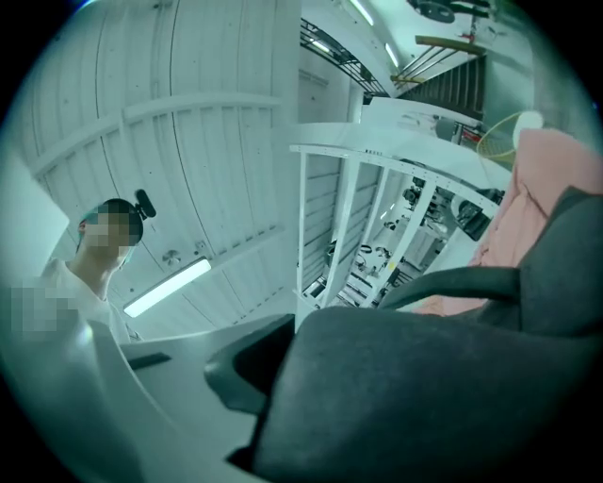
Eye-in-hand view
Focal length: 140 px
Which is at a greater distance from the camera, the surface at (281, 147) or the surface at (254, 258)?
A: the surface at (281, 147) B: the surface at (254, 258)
B
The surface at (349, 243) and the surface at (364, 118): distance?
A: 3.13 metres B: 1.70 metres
A
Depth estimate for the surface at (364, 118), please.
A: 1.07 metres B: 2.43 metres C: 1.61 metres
B
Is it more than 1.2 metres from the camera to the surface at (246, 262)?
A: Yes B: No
A
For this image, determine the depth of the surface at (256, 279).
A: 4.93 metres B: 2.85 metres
B
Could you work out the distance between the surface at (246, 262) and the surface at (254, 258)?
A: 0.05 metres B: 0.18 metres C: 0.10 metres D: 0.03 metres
B
